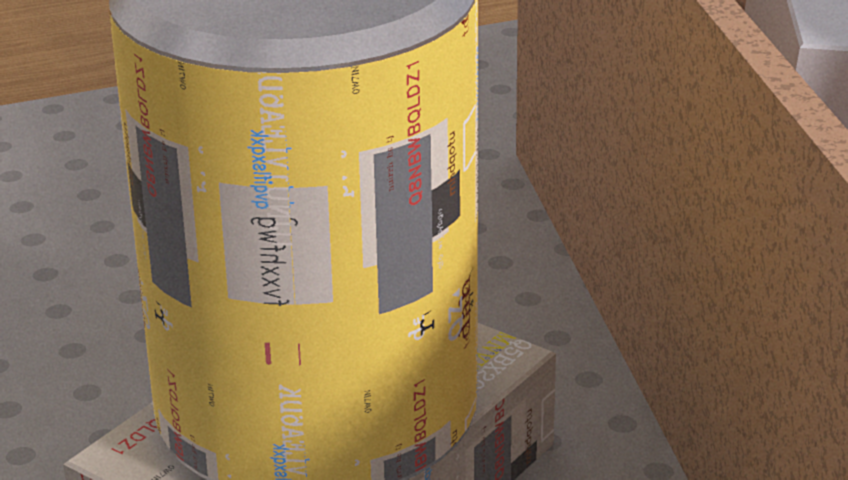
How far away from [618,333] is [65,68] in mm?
1649

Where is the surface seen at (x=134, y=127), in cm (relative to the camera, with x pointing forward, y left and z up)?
(37.3, 5.8, 2.2)

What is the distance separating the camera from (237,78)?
348 mm

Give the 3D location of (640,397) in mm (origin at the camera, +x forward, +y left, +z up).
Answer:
(485, -56, -41)

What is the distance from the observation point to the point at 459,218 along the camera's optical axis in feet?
1.267

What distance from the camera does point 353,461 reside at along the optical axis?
1.297 ft

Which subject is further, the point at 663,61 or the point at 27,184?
the point at 27,184

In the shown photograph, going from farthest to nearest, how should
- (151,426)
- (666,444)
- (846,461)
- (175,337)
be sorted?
(666,444) > (151,426) > (175,337) > (846,461)

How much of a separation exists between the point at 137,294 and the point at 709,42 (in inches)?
7.91

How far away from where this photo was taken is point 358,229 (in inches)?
14.44

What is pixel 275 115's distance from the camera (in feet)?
1.152

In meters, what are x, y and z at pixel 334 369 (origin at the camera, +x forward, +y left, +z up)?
(0.382, 0.018, -0.026)

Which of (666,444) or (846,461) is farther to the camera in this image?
(666,444)

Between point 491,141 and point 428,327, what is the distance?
0.735 ft

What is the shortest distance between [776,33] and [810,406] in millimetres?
139

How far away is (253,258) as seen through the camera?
36.8 cm

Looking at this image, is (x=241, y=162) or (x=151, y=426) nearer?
(x=241, y=162)

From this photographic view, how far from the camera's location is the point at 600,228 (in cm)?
50.8

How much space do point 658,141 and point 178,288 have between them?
12.8 cm

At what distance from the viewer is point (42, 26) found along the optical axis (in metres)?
2.171

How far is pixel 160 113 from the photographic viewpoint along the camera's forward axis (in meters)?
0.362

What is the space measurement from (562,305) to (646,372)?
1.93 inches

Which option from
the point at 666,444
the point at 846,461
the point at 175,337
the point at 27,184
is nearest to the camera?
the point at 846,461
